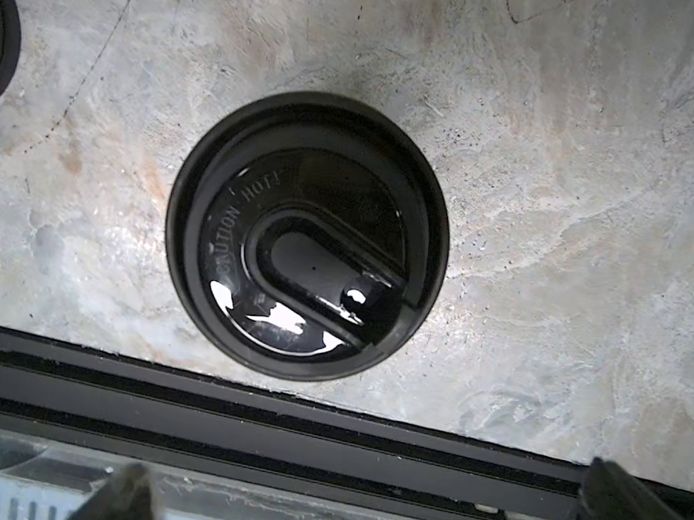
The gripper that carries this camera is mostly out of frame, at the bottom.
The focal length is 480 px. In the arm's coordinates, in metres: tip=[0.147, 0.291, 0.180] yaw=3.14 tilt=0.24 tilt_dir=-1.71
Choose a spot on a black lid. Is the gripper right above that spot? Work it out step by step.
Black lid: pixel (307, 235)
Spot straight below the gripper: (357, 351)
Offset right in the image ≈ -0.015 m
Offset up in the image ≈ 0.035 m
Image right, in the arm's axes = (cos(yaw), sin(yaw)) = (cos(3.14), sin(3.14)) = (-1.000, 0.002)
Image up, in the arm's axes = (-sin(yaw), cos(yaw)) = (-0.002, -1.000)
Move = offset right * image right + offset up * image up = -0.015 * (-1.000, 0.002) + 0.035 * (-0.002, -1.000) = (0.015, -0.035) m
Goal = tip + move = (0.147, 0.291) + (0.015, -0.035) = (0.162, 0.256) m
Length of the move = sqrt(0.015^2 + (-0.035)^2) = 0.038 m
Lined up (within 0.02 m)? 0.038 >= 0.02, so no
